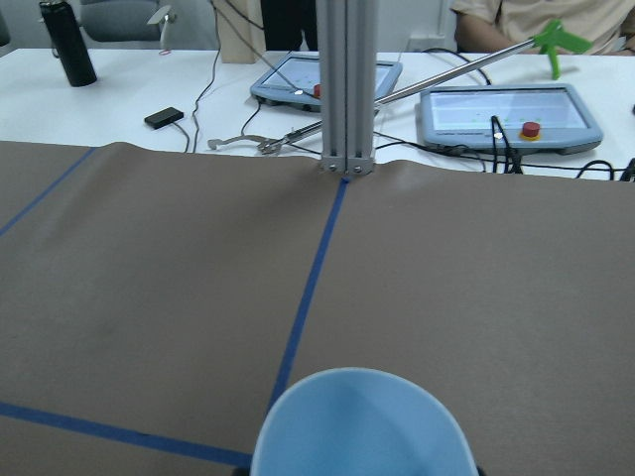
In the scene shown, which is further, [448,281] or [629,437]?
[448,281]

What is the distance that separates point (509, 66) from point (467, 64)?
0.169 metres

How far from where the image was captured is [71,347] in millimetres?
421

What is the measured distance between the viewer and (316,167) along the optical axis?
653 millimetres

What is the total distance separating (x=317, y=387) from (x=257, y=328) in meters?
0.257

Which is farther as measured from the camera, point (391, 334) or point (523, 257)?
point (523, 257)

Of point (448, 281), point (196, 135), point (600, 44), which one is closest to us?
point (448, 281)

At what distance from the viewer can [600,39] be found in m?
1.231

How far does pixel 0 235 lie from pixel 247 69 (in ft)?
2.338

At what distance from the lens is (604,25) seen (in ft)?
3.985

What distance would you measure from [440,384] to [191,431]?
0.652 ft

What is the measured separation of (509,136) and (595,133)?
5.55 inches

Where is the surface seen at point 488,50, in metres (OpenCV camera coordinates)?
(0.455, -0.497, 1.217)

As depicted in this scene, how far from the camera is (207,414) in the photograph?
0.359m

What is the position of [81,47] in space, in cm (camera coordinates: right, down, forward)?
(-53.4, -42.9, 103.3)

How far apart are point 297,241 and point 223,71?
73.4cm

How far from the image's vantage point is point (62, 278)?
0.500 metres

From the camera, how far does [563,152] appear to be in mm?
765

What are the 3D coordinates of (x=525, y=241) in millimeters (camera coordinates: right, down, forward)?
(233, 6, 513)

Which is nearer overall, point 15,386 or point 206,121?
point 15,386

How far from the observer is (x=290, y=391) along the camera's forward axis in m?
0.171

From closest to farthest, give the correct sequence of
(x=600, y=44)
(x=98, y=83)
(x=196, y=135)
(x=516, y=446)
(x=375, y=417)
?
(x=375, y=417) < (x=516, y=446) < (x=196, y=135) < (x=98, y=83) < (x=600, y=44)

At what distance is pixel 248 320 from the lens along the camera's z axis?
0.435 meters
